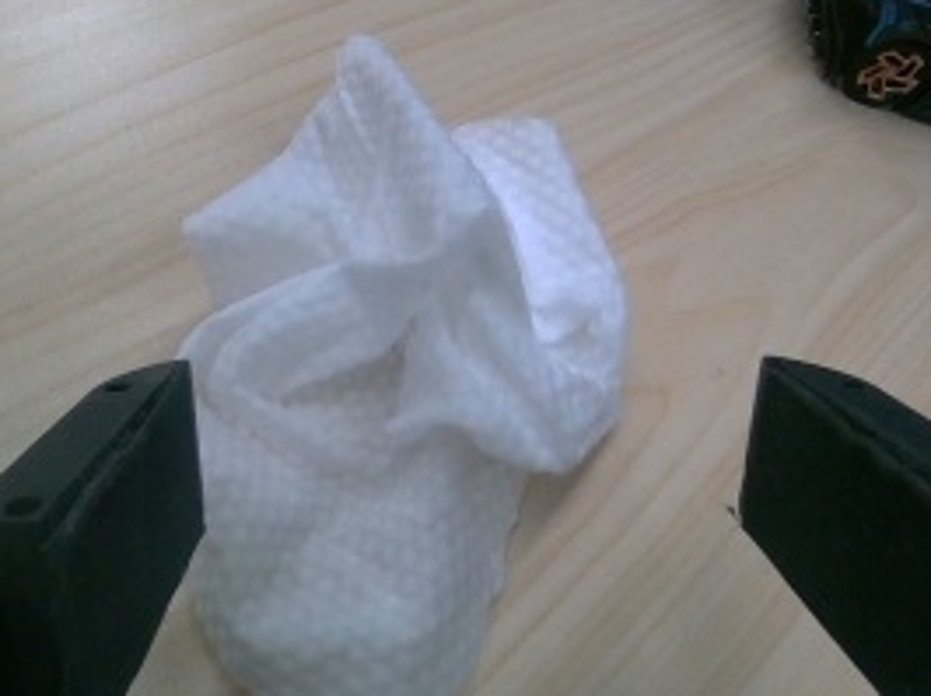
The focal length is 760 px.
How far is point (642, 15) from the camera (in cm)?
23.0
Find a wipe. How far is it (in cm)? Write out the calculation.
Location: (407, 348)
Edge pixels: (220, 663), (507, 119)
Size in pixels = sqrt((507 - 220)^2 + (663 - 119)^2) = 615 px
Real size: about 11.2 cm
Depth = focal length * real size / size in pixels = 760 * 11.2 / 615 = 13.8 cm
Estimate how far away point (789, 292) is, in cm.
18.4
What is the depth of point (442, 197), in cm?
9.6
